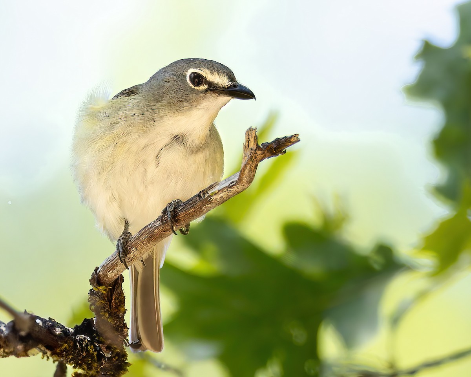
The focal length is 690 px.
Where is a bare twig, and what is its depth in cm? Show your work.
Position in the image: (198, 203)
Edge pixels: (97, 278), (296, 134)
Apparent span = √((296 - 97)² + (278 - 134)²) = 246 px
Real span ≈ 7.8 cm
Depth = focal length × real span / apparent span = 690 × 7.8 / 246 = 21.9 cm
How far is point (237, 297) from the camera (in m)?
0.296
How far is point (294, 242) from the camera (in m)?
0.304
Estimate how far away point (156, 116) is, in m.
0.263
